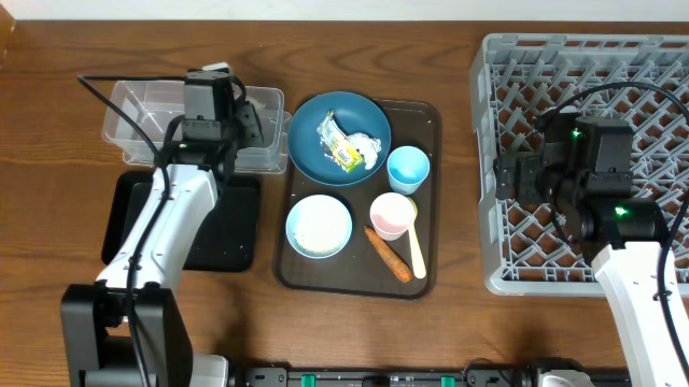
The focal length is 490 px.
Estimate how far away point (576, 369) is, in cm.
67.5
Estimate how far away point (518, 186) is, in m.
0.676
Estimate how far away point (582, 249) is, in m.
0.539
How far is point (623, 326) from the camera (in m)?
0.475
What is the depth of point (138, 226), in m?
0.497
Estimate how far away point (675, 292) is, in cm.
46.0
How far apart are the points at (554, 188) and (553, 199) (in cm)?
1.5
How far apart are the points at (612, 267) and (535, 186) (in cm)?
20.5
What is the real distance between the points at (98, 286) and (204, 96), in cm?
27.4
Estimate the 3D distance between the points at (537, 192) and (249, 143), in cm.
43.1
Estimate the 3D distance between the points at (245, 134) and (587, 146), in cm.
47.4
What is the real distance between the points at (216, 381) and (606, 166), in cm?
54.9
